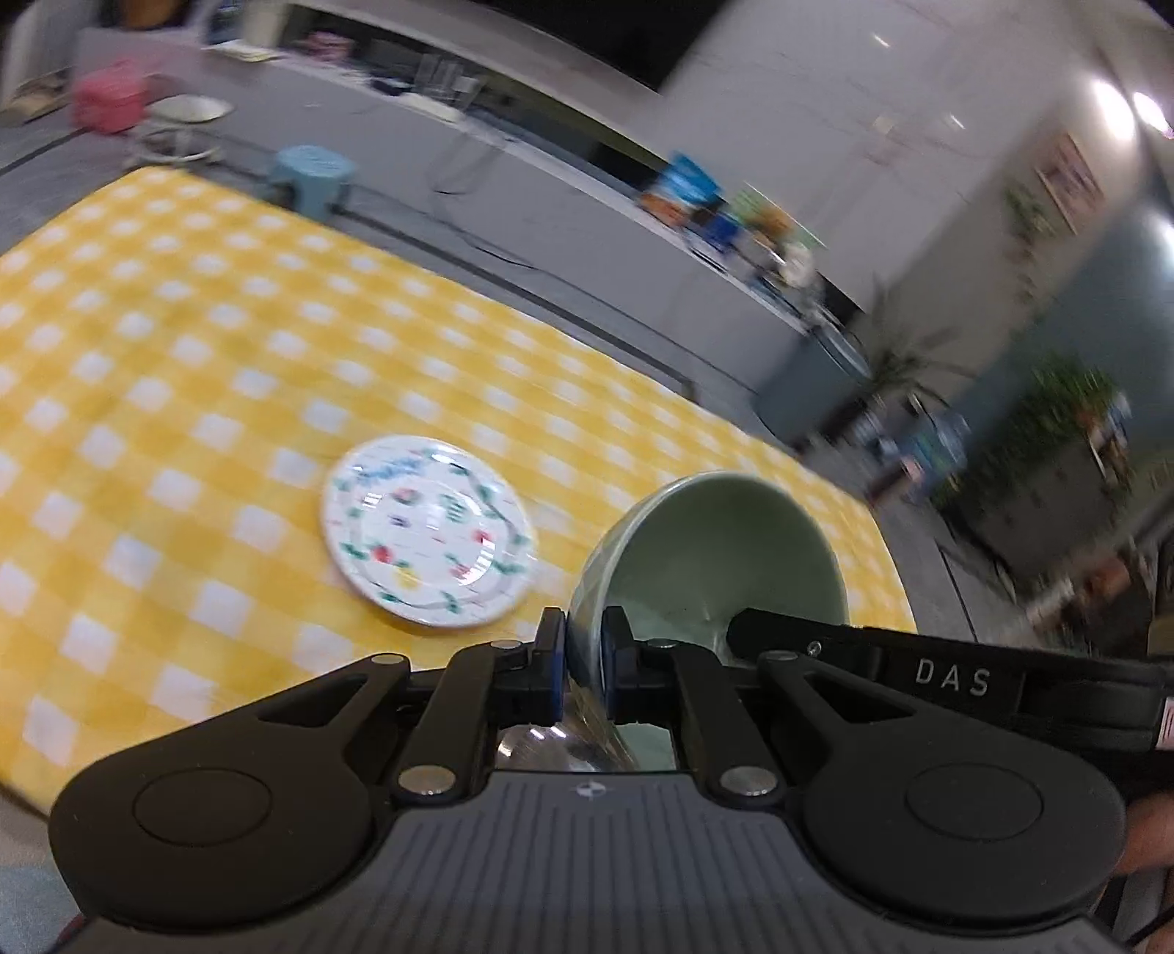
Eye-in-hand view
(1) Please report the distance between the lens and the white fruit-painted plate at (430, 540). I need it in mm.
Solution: 348 millimeters.
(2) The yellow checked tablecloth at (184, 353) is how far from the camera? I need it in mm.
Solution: 317 millimeters.
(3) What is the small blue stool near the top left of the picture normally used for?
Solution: It is normally used for sitting on.
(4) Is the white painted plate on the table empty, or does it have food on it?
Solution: The plate is empty.
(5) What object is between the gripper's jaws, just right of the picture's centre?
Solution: A pale green bowl
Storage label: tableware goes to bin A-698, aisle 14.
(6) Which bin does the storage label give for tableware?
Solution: The label gives bin A-698 for tableware.
